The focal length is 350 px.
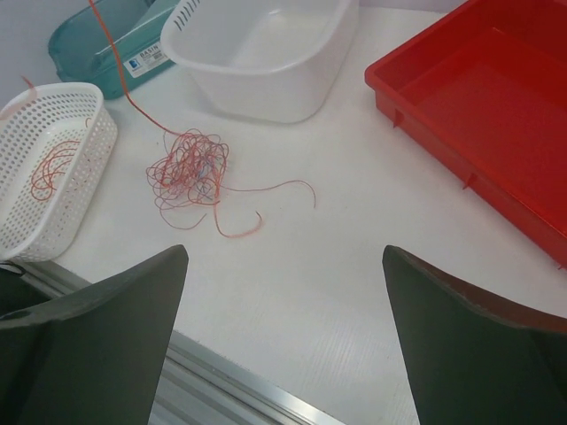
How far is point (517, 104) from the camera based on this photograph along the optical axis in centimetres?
52.3

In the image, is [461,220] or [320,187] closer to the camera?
[461,220]

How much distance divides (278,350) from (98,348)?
1.275ft

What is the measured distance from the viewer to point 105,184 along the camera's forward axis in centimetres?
63.3

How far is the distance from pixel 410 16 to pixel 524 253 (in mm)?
504

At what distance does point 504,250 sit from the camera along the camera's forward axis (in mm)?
434

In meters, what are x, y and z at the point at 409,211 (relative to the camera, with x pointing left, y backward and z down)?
(-0.175, -0.484, -0.002)

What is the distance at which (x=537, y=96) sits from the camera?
524 mm

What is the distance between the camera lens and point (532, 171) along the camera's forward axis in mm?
468

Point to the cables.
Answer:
(188, 168)

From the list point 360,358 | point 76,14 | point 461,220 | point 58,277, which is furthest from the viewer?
point 76,14

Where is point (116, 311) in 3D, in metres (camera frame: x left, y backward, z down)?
(0.044, -0.089, 0.026)

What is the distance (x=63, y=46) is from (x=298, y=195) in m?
0.678

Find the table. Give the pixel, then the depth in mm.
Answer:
(337, 266), 471 mm

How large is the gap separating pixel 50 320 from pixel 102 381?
25 millimetres

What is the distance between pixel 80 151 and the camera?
567 mm

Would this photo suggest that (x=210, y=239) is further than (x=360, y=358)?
Yes

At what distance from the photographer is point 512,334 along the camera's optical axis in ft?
0.211

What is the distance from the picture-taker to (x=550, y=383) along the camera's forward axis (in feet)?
0.186
